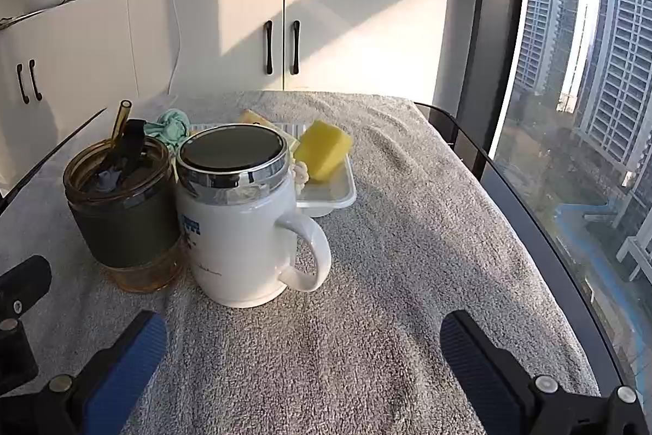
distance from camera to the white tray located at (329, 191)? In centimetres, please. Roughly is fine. 39
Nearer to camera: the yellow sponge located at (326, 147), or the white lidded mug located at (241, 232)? white lidded mug
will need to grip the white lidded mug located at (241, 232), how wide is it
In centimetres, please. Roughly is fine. 8
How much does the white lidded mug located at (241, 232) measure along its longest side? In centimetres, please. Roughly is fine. 14
